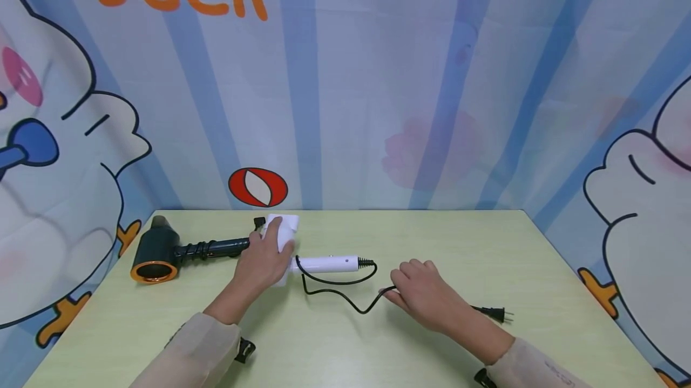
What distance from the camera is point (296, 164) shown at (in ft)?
2.113

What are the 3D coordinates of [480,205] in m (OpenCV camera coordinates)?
(0.370, 0.035, 0.772)

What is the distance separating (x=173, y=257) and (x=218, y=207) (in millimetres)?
190

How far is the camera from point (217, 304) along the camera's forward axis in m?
0.405

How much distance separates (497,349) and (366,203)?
460 millimetres

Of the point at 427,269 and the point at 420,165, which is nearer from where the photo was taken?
the point at 427,269

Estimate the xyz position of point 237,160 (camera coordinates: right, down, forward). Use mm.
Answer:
(-243, -84, 624)

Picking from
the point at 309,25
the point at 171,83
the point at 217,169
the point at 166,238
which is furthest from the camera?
the point at 217,169

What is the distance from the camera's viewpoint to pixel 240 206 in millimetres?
729

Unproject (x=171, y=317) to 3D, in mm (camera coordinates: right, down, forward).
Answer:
(-302, 236, 483)

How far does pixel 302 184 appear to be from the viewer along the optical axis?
68.9 cm

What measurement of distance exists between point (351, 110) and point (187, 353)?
0.502 m

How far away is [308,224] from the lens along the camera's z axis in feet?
2.300

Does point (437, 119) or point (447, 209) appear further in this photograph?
point (447, 209)

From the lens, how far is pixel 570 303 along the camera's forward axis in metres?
0.557

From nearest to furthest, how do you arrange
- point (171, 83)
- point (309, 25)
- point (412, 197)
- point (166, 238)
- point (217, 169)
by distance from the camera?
1. point (309, 25)
2. point (171, 83)
3. point (166, 238)
4. point (217, 169)
5. point (412, 197)

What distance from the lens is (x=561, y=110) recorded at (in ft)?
1.877

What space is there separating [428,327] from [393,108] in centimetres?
43.5

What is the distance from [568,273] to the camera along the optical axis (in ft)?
2.020

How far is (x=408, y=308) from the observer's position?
1.413 feet

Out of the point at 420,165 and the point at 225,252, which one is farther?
the point at 420,165

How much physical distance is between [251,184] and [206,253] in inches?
7.79

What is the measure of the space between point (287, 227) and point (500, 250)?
49.7 centimetres
